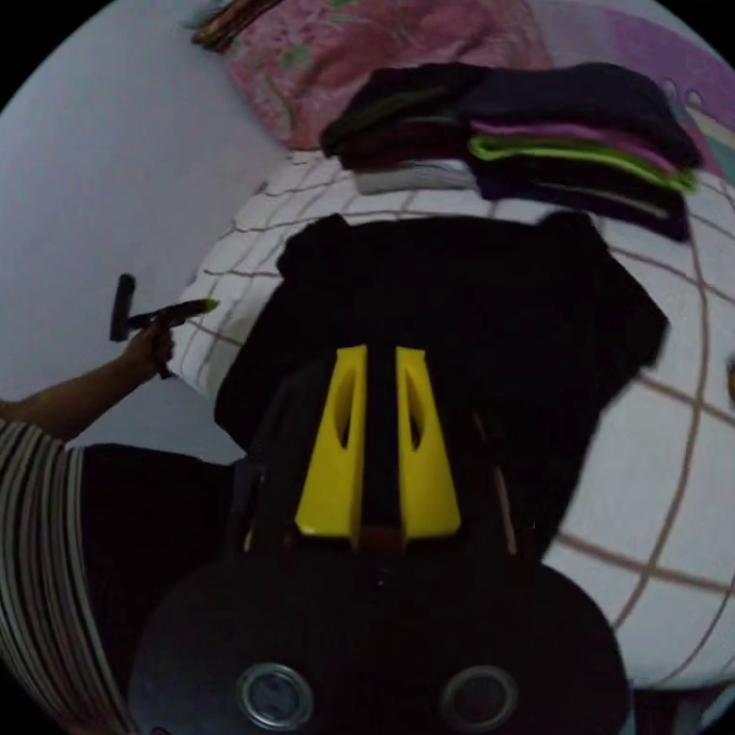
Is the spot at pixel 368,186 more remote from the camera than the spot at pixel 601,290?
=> Yes.
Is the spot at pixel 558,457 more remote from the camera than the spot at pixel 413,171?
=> No.
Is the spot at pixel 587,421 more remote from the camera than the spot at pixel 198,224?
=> No.
